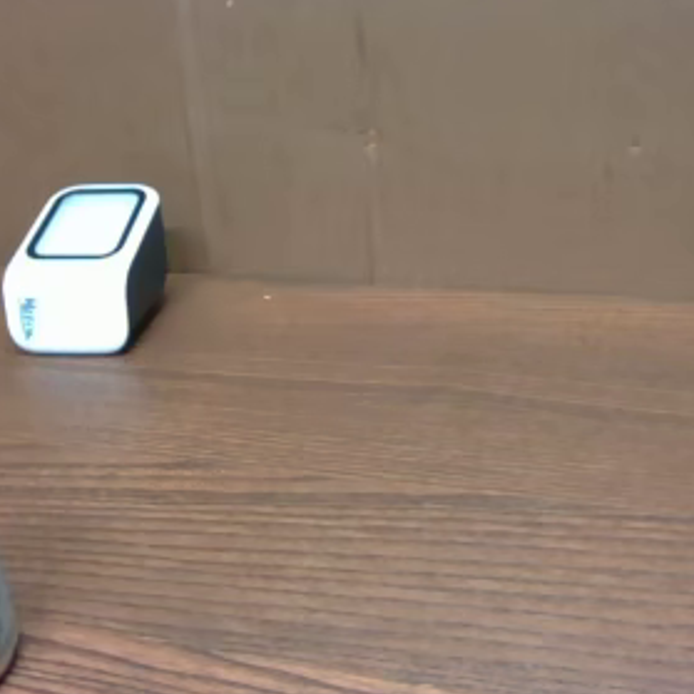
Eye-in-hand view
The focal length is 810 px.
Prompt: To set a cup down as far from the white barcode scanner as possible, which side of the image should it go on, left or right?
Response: right

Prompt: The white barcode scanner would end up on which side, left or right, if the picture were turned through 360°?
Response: left

